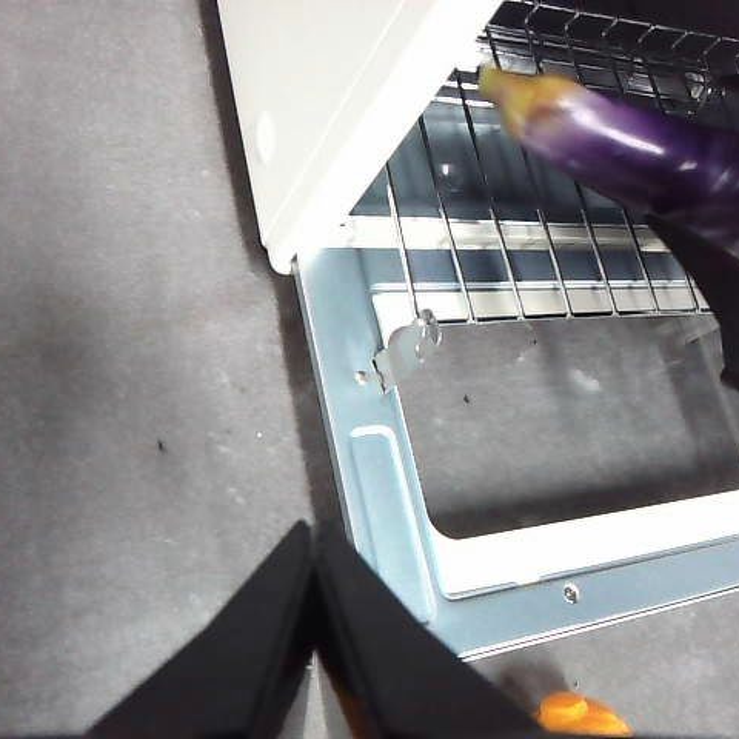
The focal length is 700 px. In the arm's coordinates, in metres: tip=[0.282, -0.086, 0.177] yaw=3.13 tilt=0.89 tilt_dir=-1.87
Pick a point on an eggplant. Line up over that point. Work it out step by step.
Eggplant: at (673, 145)
Where the gripper would land: (177, 642)
Error right in the picture ≈ 0.149 m
Error up in the picture ≈ 0.164 m
Picture right, in the arm's axes = (cos(yaw), sin(yaw)) = (cos(3.13), sin(3.13)) = (-1.000, 0.012)
Picture up, in the arm's axes = (-sin(yaw), cos(yaw)) = (-0.012, -1.000)
Move = error right × picture right + error up × picture up = 0.149 × (-1.000, 0.012) + 0.164 × (-0.012, -1.000) = (-0.151, -0.162) m
Target = tip + move = (0.282, -0.086) + (-0.151, -0.162) = (0.131, -0.248) m
Length of the move = √((-0.151)² + (-0.162)²) = 0.221 m
Already lined up (within 0.02 m)? 0.221 ≥ 0.02, so no
